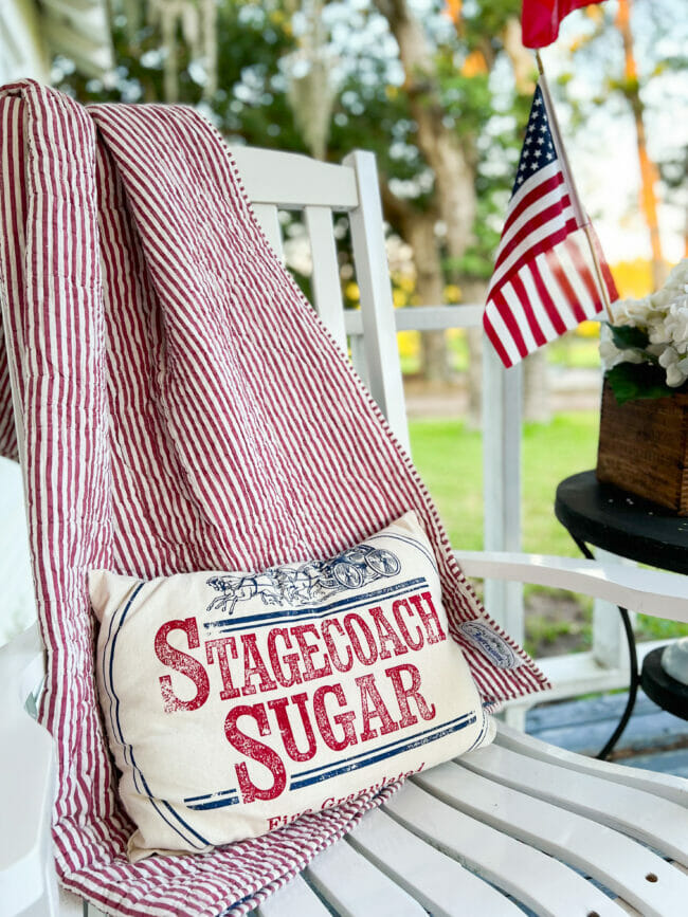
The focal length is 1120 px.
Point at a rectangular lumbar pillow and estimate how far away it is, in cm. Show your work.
Pixel: (277, 688)
Edge pixels: (109, 735), (452, 640)
Size in the image = √((452 − 109)² + (735 − 640)²) = 356 px
Actual size ≈ 39.1 cm
Depth = focal length × actual size / size in the image = 1120 × 39.1 / 356 = 123.0 cm
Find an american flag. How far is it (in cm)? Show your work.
Pixel: (542, 253)
Edge pixels: (531, 352), (540, 88)
Size in the image = √((540 − 531)² + (352 − 88)²) = 264 px
Actual size ≈ 38.6 cm
Depth = focal length × actual size / size in the image = 1120 × 38.6 / 264 = 163.8 cm
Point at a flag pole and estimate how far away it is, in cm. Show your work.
Pixel: (572, 186)
Edge pixels: (536, 49), (612, 322)
Size in the image = √((612 − 536)² + (322 − 49)²) = 283 px
Actual size ≈ 40.7 cm
Depth = focal length × actual size / size in the image = 1120 × 40.7 / 283 = 161.1 cm
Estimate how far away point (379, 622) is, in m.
1.29
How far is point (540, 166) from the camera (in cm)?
161.2
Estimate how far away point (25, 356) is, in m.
1.24
